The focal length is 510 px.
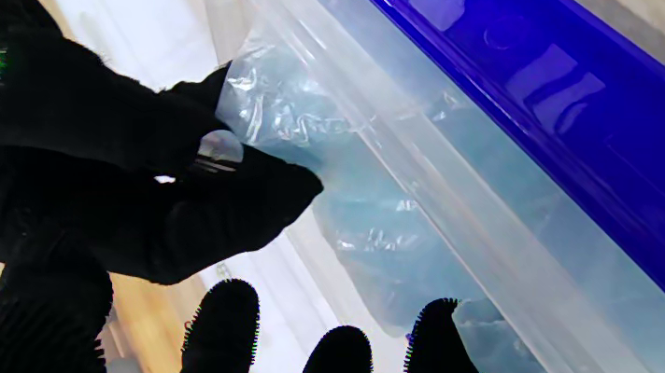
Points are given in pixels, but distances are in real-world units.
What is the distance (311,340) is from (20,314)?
0.377 meters

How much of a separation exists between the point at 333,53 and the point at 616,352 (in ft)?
0.281

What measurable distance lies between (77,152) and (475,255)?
9.4 centimetres

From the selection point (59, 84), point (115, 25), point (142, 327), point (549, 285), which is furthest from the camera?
point (115, 25)

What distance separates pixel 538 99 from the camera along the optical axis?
111mm

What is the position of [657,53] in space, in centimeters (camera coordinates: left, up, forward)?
(-7.3, 2.9, 12.6)

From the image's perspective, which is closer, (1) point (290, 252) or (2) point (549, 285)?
(2) point (549, 285)

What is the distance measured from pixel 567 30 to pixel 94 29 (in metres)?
0.583

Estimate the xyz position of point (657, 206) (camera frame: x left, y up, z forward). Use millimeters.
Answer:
(-56, -4, 95)

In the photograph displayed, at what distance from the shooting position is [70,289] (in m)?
0.073

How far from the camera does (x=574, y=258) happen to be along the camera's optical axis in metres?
0.094

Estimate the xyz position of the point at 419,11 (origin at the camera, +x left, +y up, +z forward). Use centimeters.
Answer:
(-2.0, 4.1, 12.8)

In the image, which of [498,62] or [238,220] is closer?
[498,62]

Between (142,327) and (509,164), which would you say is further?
(142,327)

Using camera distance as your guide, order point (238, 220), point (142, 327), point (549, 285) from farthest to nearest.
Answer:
point (142, 327)
point (238, 220)
point (549, 285)

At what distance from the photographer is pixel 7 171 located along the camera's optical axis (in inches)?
5.07

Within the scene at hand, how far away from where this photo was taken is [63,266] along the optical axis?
0.077m

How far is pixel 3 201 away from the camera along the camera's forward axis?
0.430 feet

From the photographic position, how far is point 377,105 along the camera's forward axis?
11.7 cm

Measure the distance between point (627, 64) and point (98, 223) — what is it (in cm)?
14.1

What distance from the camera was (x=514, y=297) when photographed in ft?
0.304

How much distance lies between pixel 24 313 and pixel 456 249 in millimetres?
74

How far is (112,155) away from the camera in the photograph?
122mm
